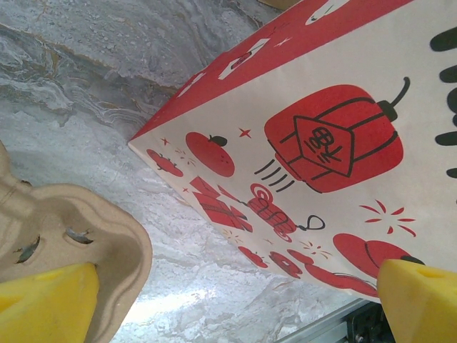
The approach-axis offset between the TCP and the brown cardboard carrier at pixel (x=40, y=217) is 9.3 centimeters.
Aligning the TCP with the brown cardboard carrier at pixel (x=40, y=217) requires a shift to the left.
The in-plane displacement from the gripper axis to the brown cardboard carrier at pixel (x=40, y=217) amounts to 13.8 centimeters left and 4.2 centimeters down.
